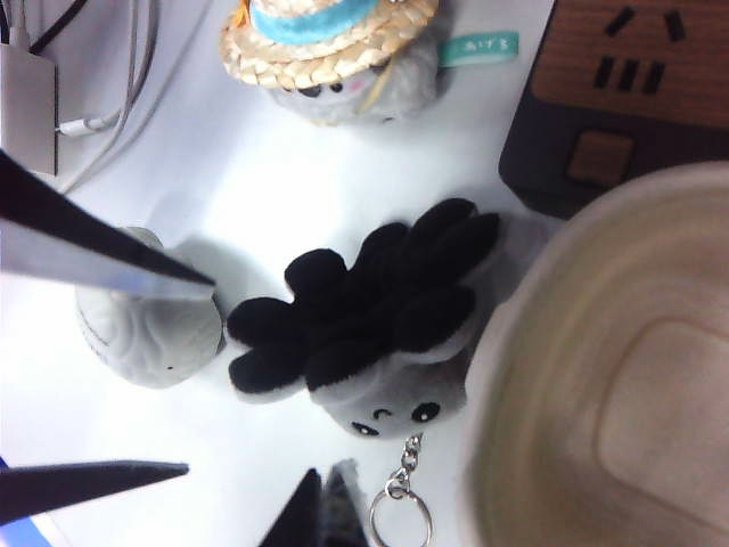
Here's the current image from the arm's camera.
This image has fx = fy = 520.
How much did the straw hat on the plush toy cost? I can't tell its price.
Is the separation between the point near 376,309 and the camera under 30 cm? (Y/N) Y
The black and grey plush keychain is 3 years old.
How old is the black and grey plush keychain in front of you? The black and grey plush keychain is 3 years old.
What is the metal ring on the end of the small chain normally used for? It is normally used for holding keys or attaching the item to something such as a bag.
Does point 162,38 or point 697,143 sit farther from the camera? Point 162,38
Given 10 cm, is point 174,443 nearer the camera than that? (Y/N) N
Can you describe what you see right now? I see a white surface with a black and grey plush keychain, a plush toy in a straw hat, a pale rounded object, a large beige bowl-like container, a dark box with a wood-look top and power sockets, and some cables.
